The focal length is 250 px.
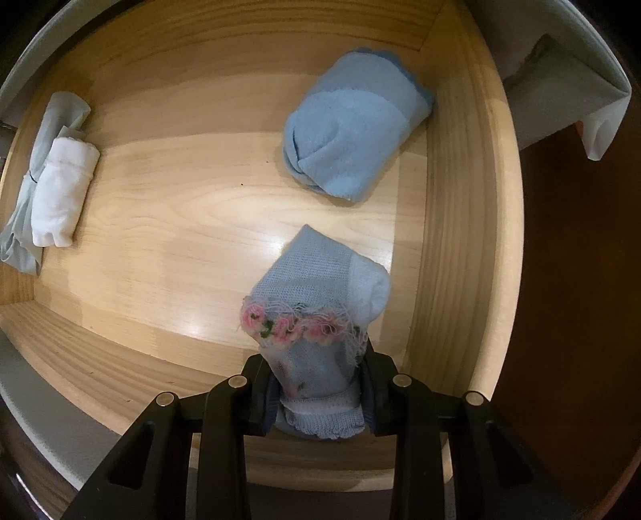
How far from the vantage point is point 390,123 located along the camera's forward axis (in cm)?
10.7

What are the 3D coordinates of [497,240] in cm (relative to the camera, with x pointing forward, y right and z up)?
(7.5, 6.7, 1.2)

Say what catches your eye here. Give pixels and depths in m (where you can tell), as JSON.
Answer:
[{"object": "white roll", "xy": [60, 192]}, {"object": "wooden drawer", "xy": [453, 208], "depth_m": 0.111}]

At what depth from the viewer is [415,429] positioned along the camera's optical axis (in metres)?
0.056

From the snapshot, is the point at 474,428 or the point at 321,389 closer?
the point at 474,428

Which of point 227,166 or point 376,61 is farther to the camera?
point 227,166

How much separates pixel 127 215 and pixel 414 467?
0.705 feet

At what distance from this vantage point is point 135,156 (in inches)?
5.50

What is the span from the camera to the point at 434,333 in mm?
119

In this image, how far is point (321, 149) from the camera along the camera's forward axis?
0.347 feet

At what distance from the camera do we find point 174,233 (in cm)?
14.5

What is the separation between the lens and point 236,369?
0.152 meters

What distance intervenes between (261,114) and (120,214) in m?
0.130

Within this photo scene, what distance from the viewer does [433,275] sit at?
130 millimetres

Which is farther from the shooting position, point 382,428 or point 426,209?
point 426,209

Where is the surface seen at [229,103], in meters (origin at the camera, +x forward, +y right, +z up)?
(0.140, -0.065, 0.121)

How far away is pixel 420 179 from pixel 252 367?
148mm

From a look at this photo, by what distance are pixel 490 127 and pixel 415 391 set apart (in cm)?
10.8
